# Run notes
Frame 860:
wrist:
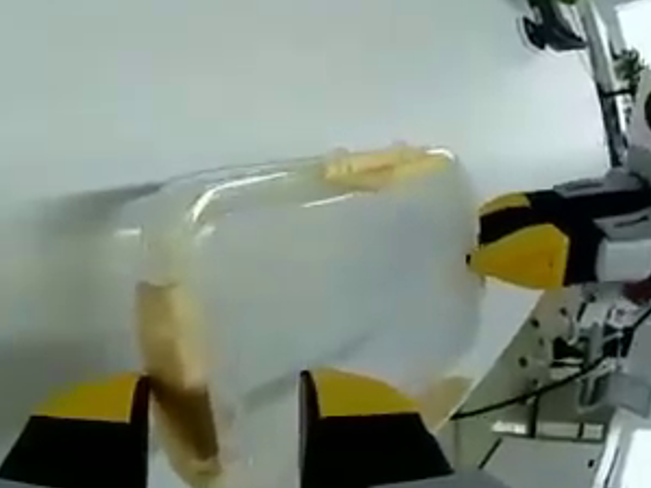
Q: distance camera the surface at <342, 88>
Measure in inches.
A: 10.7
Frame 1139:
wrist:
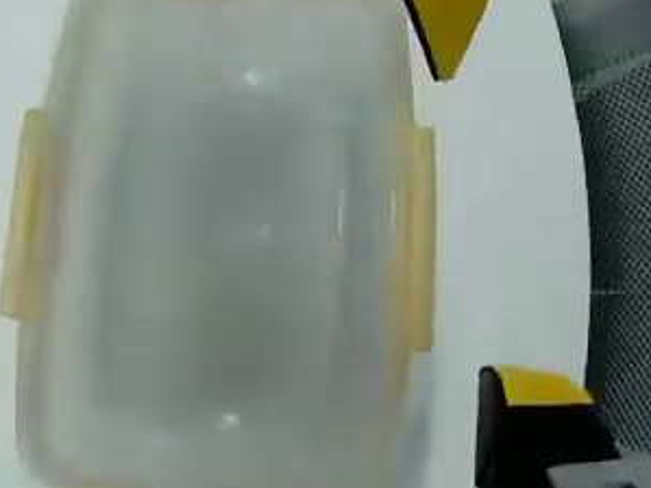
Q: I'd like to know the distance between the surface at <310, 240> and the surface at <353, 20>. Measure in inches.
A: 4.2
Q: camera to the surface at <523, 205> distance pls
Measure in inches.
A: 8.2
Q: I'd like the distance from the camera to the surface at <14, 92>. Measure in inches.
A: 6.9
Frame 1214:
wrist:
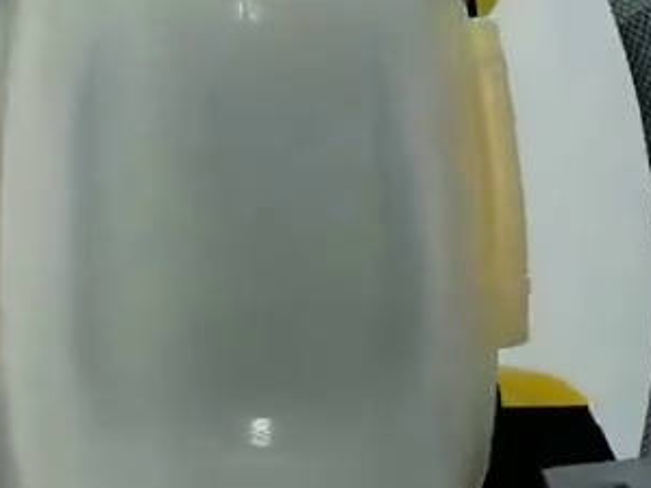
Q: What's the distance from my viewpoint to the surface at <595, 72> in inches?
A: 6.5
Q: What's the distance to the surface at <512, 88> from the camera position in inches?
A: 6.3
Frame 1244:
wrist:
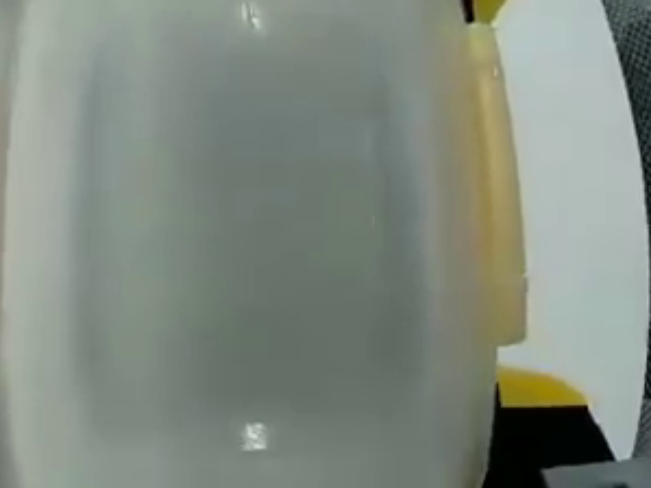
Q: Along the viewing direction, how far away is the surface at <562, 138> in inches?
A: 6.5
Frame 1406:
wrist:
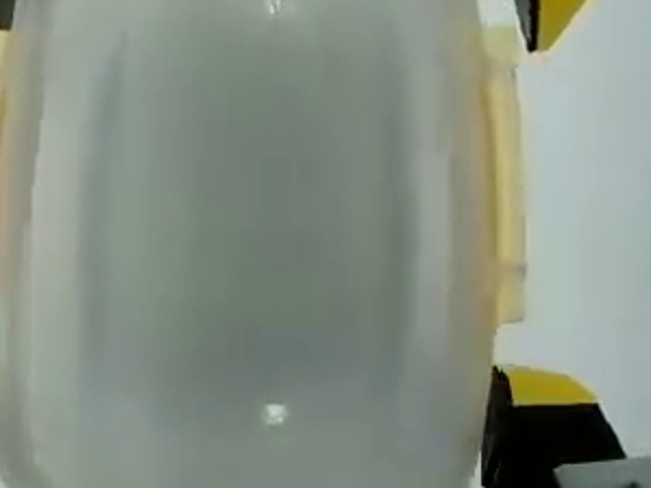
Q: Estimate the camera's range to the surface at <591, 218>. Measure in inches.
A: 6.7
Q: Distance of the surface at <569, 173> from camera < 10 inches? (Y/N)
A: Y
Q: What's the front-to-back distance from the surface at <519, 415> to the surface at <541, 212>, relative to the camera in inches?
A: 3.0
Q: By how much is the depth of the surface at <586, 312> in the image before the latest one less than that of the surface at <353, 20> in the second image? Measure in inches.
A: 1.5
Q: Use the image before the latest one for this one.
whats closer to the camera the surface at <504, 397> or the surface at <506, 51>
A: surface at <504, 397>
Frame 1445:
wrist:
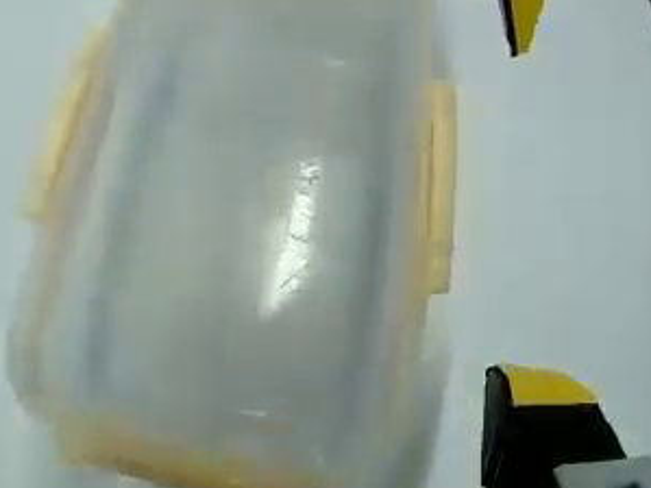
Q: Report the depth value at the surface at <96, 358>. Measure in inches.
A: 6.8
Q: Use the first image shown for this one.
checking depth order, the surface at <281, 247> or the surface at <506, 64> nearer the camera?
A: surface at <281, 247>
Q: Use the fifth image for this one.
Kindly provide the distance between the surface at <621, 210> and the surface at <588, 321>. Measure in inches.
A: 1.9
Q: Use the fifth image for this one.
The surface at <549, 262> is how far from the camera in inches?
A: 6.6
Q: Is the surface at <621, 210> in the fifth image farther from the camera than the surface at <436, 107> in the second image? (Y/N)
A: N
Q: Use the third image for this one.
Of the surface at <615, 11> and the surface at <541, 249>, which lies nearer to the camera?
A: surface at <541, 249>
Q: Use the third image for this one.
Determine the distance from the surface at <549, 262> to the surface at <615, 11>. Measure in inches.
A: 5.9
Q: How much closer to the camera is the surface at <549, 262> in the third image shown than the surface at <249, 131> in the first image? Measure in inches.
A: 2.2
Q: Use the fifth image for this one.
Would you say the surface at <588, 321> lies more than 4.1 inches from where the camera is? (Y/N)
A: Y
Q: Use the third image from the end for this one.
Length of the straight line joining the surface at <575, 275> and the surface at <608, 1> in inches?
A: 6.1
